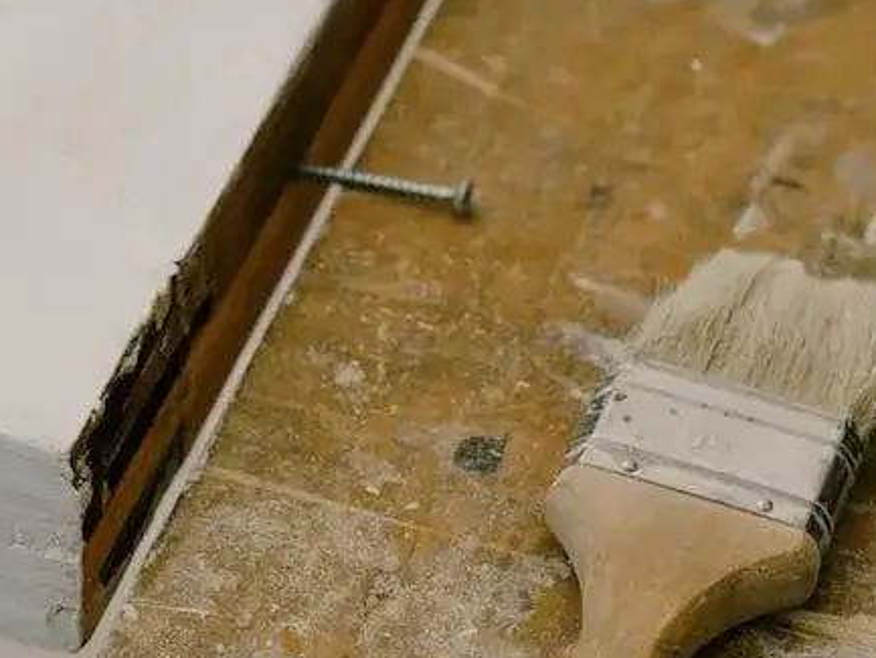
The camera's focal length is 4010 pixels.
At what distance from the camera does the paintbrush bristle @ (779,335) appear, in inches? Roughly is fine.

34 inches

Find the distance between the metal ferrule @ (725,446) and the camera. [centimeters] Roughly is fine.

83 centimeters

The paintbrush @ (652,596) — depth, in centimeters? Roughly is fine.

80 centimeters

